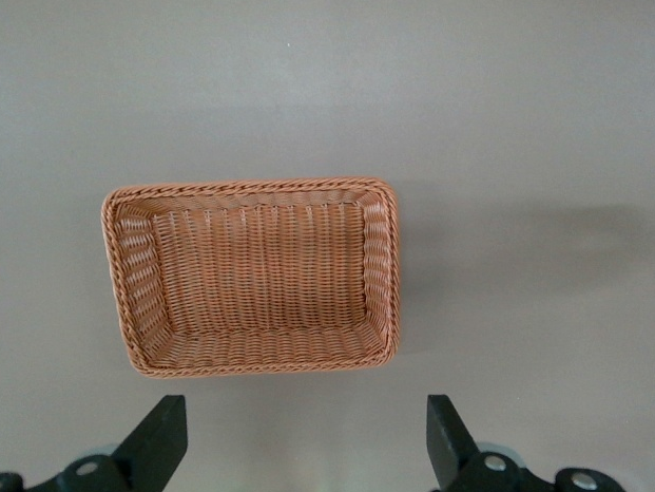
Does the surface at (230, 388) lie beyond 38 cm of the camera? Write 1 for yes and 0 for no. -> 1
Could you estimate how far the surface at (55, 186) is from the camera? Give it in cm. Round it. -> 52 cm.
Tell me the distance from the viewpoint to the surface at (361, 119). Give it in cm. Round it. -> 51 cm.
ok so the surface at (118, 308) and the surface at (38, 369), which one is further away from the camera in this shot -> The surface at (38, 369).
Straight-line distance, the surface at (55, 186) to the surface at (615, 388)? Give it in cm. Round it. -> 84 cm.
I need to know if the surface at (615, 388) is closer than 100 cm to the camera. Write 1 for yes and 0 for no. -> 1
